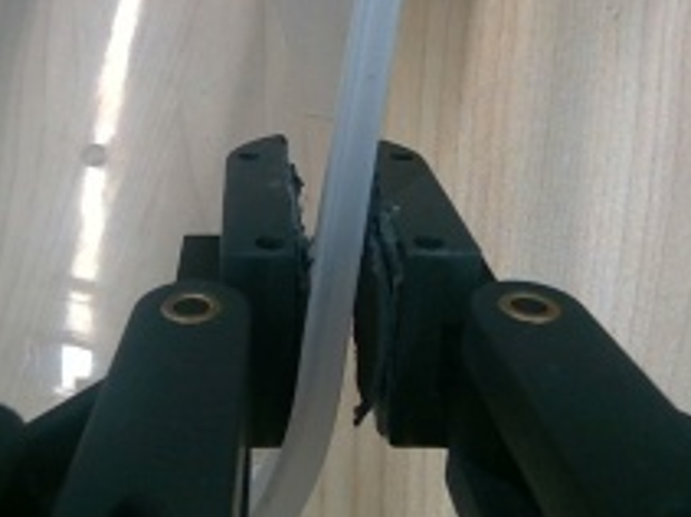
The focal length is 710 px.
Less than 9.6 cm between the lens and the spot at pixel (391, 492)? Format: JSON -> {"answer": false}
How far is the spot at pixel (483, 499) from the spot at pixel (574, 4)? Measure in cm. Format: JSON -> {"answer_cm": 14.7}
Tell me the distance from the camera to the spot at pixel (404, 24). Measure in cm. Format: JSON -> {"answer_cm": 18.5}
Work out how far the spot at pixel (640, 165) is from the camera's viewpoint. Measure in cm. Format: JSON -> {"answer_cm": 17.8}
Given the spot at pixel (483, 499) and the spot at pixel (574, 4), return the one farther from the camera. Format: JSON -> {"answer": "spot at pixel (574, 4)"}
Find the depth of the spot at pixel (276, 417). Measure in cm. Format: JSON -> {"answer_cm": 8.7}
